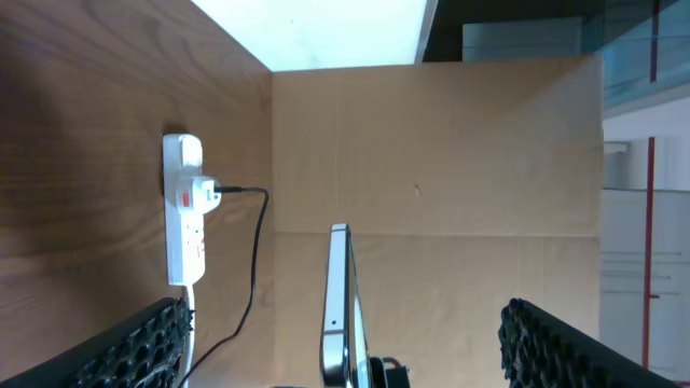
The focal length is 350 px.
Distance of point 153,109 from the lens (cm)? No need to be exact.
Around 44 centimeters.
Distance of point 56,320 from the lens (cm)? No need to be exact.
Around 31 centimeters.
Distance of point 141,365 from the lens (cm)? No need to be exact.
Around 8 centimeters.
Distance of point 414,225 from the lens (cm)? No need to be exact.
Around 83 centimeters.
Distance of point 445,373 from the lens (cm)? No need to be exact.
Around 83 centimeters.
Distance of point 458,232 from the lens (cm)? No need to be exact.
Around 82 centimeters.
